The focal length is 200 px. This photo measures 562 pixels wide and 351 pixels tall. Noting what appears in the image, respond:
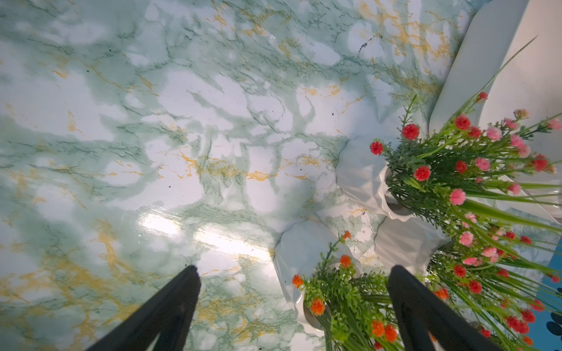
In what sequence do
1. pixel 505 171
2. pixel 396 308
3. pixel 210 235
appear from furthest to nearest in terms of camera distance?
1. pixel 210 235
2. pixel 505 171
3. pixel 396 308

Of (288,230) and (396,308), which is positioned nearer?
(396,308)

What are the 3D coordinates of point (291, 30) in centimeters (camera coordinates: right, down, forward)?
(0.2, -14.7, 22.9)

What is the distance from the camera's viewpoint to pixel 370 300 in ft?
0.484

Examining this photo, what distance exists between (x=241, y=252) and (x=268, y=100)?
0.179 m

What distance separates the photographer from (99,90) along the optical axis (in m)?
0.180

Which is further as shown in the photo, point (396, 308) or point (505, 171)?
point (505, 171)

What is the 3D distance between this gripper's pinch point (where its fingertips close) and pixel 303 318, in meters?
0.134

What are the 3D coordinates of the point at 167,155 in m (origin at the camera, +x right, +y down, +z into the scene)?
(-0.128, -0.009, 0.205)

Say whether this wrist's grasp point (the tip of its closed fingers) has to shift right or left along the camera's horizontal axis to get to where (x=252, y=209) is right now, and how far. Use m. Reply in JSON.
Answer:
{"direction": "left", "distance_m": 0.046}

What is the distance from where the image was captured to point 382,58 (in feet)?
0.906

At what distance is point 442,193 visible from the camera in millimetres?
149

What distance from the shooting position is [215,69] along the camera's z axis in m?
0.209

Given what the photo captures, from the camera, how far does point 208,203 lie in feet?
0.741

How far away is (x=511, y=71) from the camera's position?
0.371m

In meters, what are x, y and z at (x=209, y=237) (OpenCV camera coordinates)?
(-0.095, 0.080, 0.231)

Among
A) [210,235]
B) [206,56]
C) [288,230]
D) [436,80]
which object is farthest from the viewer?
[436,80]

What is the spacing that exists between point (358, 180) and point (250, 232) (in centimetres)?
14.5

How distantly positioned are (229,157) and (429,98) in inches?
12.60

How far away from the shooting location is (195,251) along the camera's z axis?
228mm

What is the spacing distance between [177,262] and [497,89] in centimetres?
58.6

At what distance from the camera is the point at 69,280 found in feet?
0.629

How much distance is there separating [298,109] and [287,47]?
0.219 feet

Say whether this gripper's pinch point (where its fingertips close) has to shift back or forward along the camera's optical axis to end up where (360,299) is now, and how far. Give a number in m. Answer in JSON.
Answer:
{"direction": "forward", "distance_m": 0.051}

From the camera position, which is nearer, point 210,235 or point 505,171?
point 505,171

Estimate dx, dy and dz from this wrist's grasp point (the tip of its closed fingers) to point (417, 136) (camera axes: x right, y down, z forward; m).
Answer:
(0.092, -0.070, 0.047)

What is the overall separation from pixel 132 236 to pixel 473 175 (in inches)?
12.60
